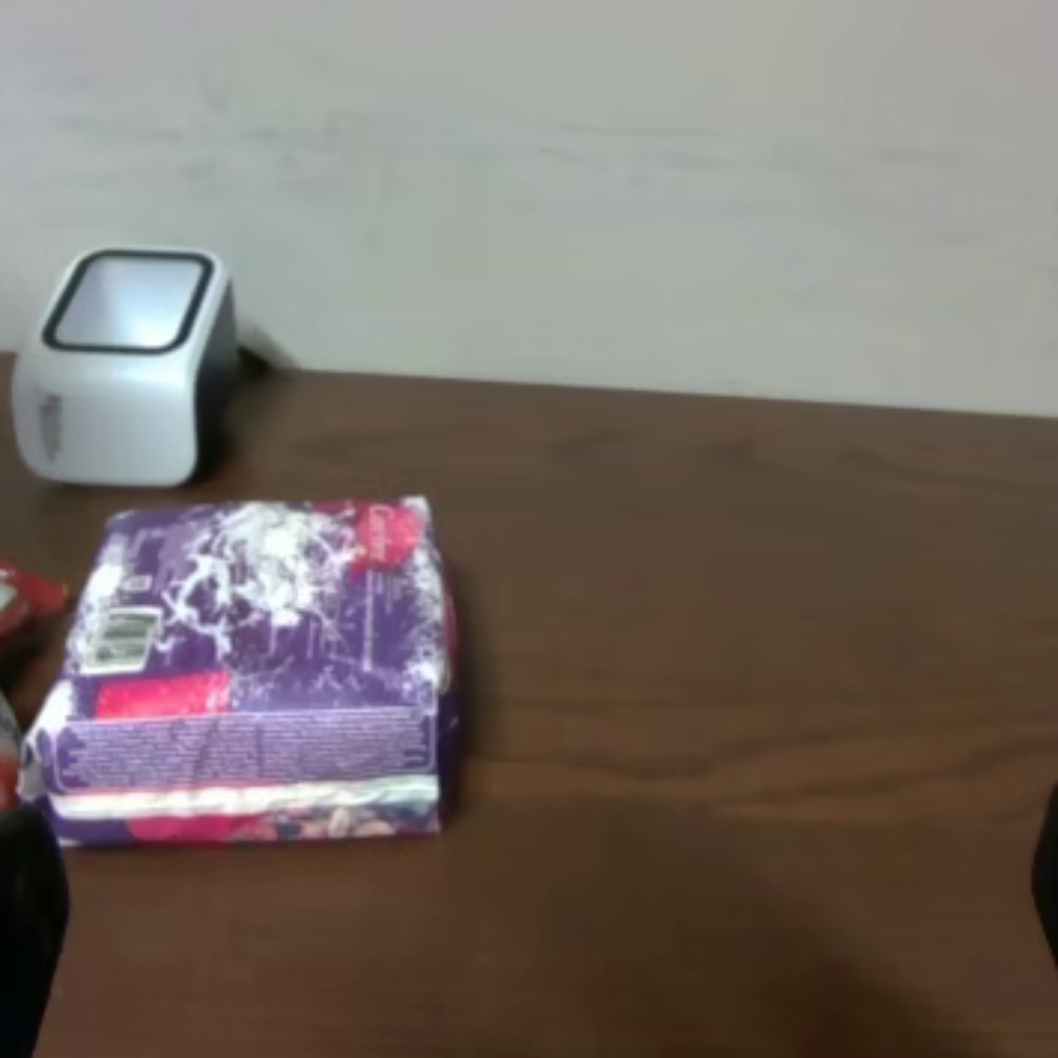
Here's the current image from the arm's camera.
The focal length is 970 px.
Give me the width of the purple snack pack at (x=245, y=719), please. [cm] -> From the image, the width of the purple snack pack at (x=245, y=719) is estimated at 11.0 centimetres.
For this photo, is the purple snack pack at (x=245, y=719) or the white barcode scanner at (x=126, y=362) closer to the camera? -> Between the white barcode scanner at (x=126, y=362) and the purple snack pack at (x=245, y=719), the nearer to the camera turns out to be the purple snack pack.
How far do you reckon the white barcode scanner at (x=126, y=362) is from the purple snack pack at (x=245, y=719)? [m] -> The distance separating the white barcode scanner at (x=126, y=362) and the purple snack pack at (x=245, y=719) is roughly 0.253 metres.
